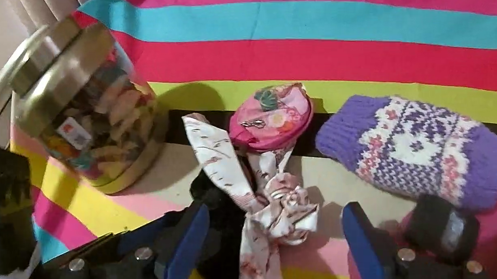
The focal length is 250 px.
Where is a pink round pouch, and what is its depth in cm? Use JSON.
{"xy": [273, 119], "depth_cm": 19.5}
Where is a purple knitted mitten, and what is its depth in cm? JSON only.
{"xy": [410, 150], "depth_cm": 13.1}
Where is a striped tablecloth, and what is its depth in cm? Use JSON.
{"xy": [313, 20], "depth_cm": 28.4}
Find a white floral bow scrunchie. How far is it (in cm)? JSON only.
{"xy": [273, 210], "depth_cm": 13.6}
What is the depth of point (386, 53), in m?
0.239
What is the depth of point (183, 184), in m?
0.211
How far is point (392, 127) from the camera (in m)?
0.144
